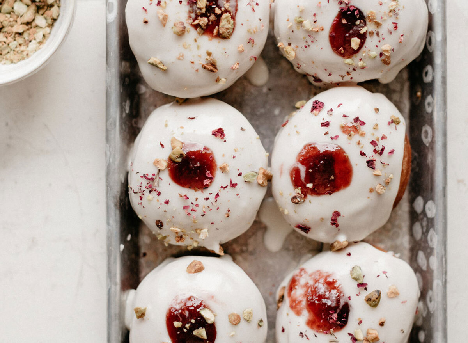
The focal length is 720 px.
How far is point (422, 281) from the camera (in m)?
0.40
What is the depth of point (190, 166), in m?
0.38
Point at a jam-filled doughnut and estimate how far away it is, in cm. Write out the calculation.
Pixel: (341, 164)
Opposite edges: (312, 237), (368, 91)
Span in the image = √((368 − 312)² + (237 − 91)²) = 156 px
Real span ≈ 8.4 cm
Distance from the camera = focal length × real span ÷ span in the image = 720 × 8.4 ÷ 156 = 38.8 cm
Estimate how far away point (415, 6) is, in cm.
37.9
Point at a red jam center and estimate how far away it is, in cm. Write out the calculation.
Pixel: (318, 300)
Opposite edges: (294, 273), (343, 327)
Span in the image = √((343 − 294)² + (327 − 273)²) = 73 px
Real span ≈ 3.8 cm
Distance from the camera = focal length × real span ÷ span in the image = 720 × 3.8 ÷ 73 = 37.5 cm
